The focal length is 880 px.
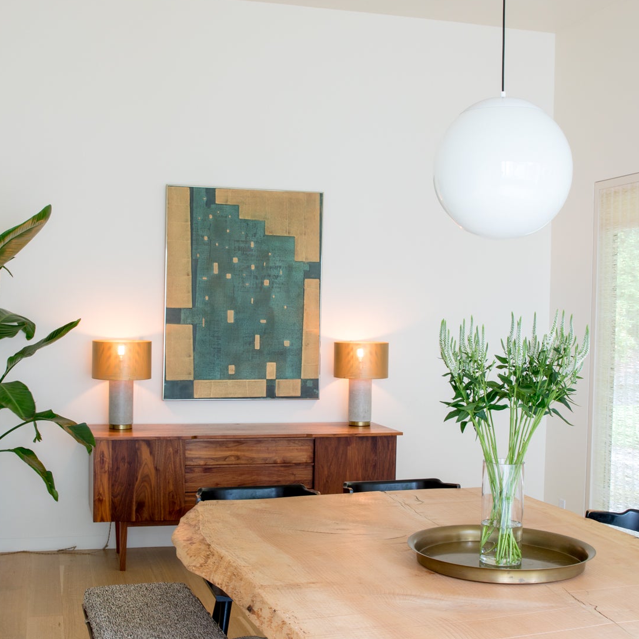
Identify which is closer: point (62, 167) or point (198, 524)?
point (198, 524)

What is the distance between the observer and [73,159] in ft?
17.2

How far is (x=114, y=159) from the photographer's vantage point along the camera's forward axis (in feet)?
17.4

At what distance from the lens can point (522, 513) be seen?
240 centimetres

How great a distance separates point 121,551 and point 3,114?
2.58 meters

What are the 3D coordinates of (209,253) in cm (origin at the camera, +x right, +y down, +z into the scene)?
(-67, -40, 539)

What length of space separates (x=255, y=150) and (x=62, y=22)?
1324mm

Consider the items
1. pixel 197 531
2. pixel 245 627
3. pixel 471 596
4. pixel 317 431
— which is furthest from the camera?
pixel 317 431

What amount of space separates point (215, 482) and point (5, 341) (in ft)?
4.85

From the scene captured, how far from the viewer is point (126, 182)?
5.31m

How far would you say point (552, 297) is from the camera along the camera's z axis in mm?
6043

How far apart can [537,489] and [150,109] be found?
3.60 metres

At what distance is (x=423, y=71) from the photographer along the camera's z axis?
5801mm

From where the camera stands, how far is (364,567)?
94.0 inches

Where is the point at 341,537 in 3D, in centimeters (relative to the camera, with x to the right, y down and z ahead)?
(7, 68, 273)

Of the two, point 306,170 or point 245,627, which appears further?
point 306,170

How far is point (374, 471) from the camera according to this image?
5162 millimetres

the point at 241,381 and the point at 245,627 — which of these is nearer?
the point at 245,627

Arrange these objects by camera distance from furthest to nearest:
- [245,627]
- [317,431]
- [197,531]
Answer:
1. [317,431]
2. [245,627]
3. [197,531]

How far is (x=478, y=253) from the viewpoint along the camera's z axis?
19.5ft

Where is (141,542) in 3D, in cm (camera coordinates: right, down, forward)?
(-110, 137, 537)

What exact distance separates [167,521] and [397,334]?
6.31ft

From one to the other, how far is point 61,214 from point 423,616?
3.89 meters
